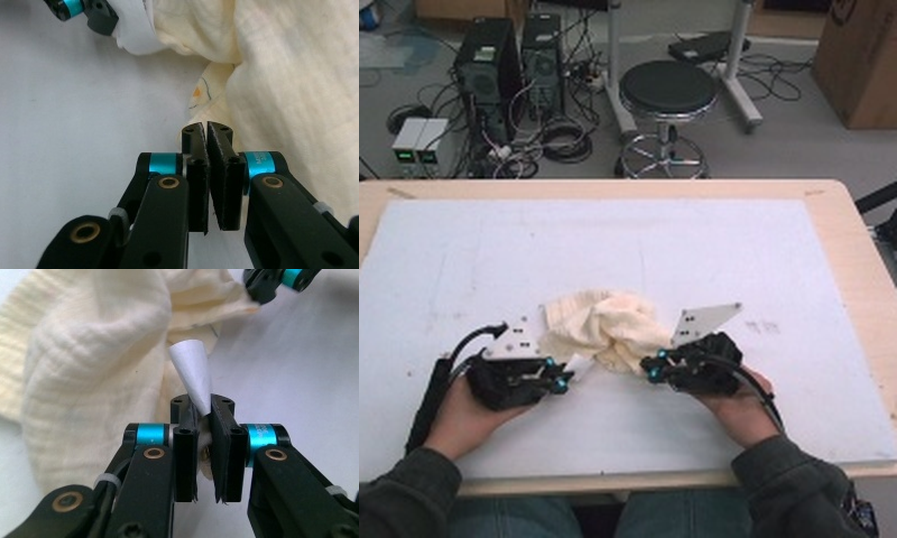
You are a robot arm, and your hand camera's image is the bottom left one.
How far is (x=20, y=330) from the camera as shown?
15.5cm

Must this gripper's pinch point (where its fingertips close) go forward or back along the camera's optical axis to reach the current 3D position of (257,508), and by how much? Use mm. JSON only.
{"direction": "back", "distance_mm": 42}

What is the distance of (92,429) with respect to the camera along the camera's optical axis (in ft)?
0.380

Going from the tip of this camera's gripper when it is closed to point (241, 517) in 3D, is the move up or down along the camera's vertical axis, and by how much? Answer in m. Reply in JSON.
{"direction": "down", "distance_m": 0.050}

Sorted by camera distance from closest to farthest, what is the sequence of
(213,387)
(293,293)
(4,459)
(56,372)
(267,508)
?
1. (267,508)
2. (56,372)
3. (4,459)
4. (213,387)
5. (293,293)

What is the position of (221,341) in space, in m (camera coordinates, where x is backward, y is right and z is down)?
(-0.193, 0.033, -0.049)

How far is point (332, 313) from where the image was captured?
0.221 meters

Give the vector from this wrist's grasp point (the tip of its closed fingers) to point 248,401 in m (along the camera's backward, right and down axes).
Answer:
(-0.049, 0.038, -0.009)

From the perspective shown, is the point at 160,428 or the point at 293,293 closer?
the point at 160,428

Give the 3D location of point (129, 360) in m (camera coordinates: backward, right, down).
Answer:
(-0.126, -0.026, -0.022)

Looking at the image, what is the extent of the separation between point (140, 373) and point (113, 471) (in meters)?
0.071

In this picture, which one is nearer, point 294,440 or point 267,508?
point 267,508

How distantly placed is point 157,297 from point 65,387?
2.42 inches

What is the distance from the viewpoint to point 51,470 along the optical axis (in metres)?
0.105

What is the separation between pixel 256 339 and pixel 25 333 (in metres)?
0.167

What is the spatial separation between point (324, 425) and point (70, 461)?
150mm

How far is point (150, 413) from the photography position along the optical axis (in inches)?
5.21

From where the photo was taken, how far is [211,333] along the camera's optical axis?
19.6 centimetres

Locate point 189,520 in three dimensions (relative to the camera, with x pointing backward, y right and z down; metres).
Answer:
(-0.121, 0.005, 0.058)

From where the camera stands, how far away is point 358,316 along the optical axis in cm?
22.1

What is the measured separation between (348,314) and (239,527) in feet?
0.705

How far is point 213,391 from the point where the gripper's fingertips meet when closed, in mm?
56

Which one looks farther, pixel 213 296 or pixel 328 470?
pixel 213 296

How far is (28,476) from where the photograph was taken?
4.95 inches

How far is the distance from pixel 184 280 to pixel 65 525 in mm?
161

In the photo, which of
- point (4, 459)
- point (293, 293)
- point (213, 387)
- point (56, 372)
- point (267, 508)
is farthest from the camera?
point (293, 293)

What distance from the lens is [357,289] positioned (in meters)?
0.245
